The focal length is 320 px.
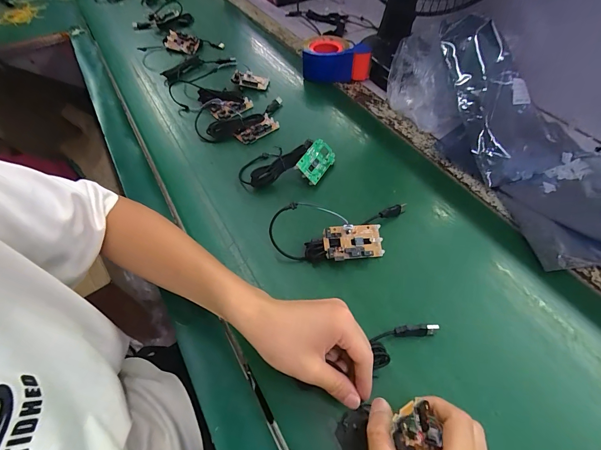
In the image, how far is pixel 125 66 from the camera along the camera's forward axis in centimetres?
81.5

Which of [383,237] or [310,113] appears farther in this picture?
[310,113]

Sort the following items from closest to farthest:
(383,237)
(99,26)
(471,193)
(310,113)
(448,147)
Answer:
(383,237)
(471,193)
(448,147)
(310,113)
(99,26)

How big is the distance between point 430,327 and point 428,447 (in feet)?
0.413

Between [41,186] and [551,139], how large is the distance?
74.9cm

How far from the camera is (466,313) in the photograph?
0.385 meters

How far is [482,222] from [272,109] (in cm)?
44.8

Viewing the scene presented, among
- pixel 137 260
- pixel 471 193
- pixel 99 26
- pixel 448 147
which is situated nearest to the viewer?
pixel 137 260

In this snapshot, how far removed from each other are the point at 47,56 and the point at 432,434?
1.371 m

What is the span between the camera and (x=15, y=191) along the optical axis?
0.271 meters

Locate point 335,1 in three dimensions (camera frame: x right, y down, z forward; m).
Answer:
(0.123, -0.790, 1.120)

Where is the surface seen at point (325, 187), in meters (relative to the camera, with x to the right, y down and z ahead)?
(0.052, -0.077, 0.649)

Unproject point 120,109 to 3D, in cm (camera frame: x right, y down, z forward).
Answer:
(-37.8, -24.2, 66.5)

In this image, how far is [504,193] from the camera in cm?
49.2

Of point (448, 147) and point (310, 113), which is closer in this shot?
point (448, 147)

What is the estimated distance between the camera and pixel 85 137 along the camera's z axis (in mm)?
1381

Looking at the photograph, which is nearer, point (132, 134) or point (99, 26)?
point (132, 134)

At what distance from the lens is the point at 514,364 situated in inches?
13.89

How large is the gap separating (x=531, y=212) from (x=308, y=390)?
413mm

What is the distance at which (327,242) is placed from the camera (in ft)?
1.370

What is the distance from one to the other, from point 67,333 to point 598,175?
774 millimetres

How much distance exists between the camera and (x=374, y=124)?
619mm

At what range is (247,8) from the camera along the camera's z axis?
3.453 ft
